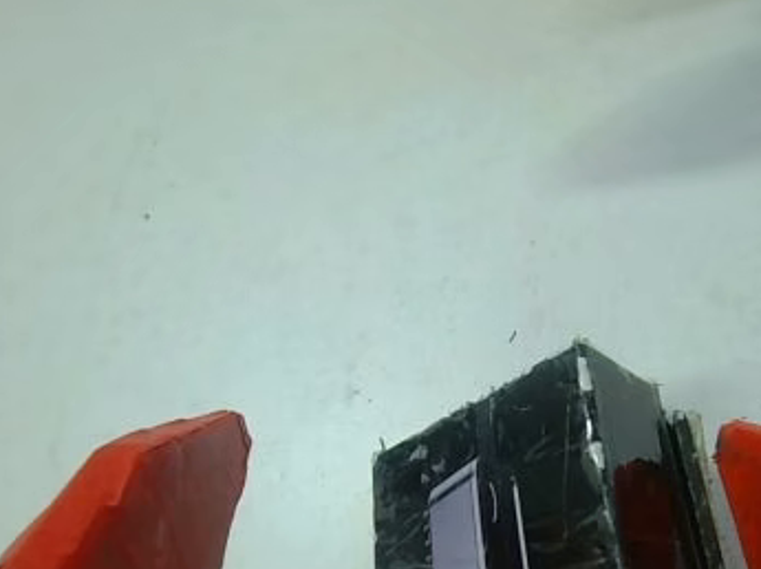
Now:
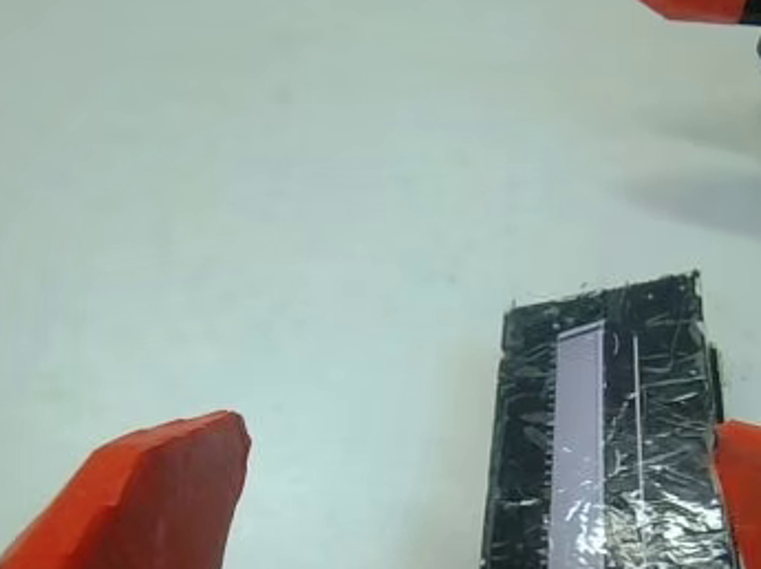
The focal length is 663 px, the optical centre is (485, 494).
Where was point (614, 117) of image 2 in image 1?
[507, 43]
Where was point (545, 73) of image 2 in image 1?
[409, 20]
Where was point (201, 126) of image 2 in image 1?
[49, 293]
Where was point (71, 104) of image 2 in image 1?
out of view
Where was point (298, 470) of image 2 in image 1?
out of view
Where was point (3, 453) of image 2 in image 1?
out of view
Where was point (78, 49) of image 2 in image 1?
out of view
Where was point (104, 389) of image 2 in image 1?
out of view
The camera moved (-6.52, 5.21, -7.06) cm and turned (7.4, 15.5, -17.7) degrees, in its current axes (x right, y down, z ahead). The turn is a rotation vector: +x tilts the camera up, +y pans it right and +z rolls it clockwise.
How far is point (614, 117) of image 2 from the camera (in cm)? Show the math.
Same point in image 1: (507, 43)
Lens distortion: small
With the camera's turn undone = (507, 43) rotated by (-7.4, -15.5, 17.7) degrees = (448, 157)
Shift in x = 448 - 614 = -166 px
Pixels from centre = 448 - 485 = -37 px
Depth = (focal length × move right - pixels from centre × move ahead) / shift = (663 × (-6.52) - (-37) × (-7.06)) / (-166) = (-4322.76 - 261.22) / (-166) = -4583.98 / (-166) = 27.6 cm
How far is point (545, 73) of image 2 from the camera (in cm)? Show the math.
Same point in image 1: (409, 20)
Lens distortion: small
With the camera's turn undone = (409, 20) rotated by (-7.4, -15.5, 17.7) degrees = (368, 96)
Shift in x = 368 - 545 = -177 px
Pixels from centre = 368 - 485 = -117 px
Depth = (focal length × move right - pixels from centre × move ahead) / shift = (663 × (-6.52) - (-117) × (-7.06)) / (-177) = (-4322.76 - 826.02) / (-177) = -5148.78 / (-177) = 29.1 cm
